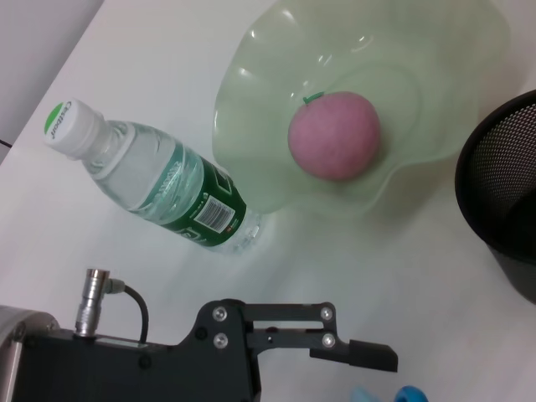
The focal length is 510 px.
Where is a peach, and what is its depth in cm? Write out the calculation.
Position in the image: (333, 136)
Endpoints: (288, 136), (380, 136)
Apparent size = 380 − 288 = 92 px
Actual size ≈ 6.5 cm
Depth = focal length × actual size ÷ apparent size = 510 × 6.5 ÷ 92 = 36.0 cm
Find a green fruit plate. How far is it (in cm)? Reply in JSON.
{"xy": [435, 76], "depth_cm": 37.3}
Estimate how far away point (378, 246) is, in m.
0.351
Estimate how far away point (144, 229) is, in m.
0.487
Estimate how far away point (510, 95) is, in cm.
34.2
